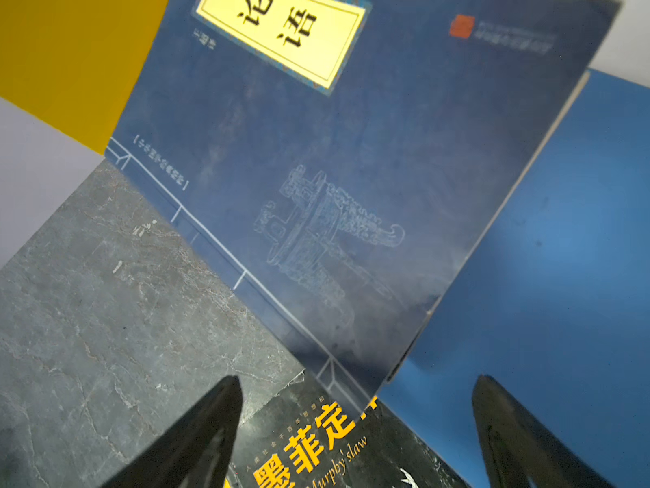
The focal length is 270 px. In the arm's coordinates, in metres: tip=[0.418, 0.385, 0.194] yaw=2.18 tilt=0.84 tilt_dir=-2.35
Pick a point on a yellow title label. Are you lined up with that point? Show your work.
Yellow title label: pixel (301, 33)
Going straight down, the gripper lands at: (357, 387)
Gap right in the picture: about -0.017 m
Gap up in the picture: about 0.134 m
Picture right, in the arm's axes = (cos(yaw), sin(yaw)) = (cos(2.18), sin(2.18)) = (-0.572, 0.820)
Picture up, in the arm's axes = (-sin(yaw), cos(yaw)) = (-0.820, -0.572)
Move = gap right * picture right + gap up * picture up = -0.017 * (-0.572, 0.820) + 0.134 * (-0.820, -0.572) = (-0.100, -0.091) m
Target = tip + move = (0.418, 0.385) + (-0.100, -0.091) = (0.318, 0.294) m
Length of the move = sqrt((-0.100)^2 + (-0.091)^2) = 0.135 m
Lined up (within 0.02 m)? 0.135 >= 0.02, so no
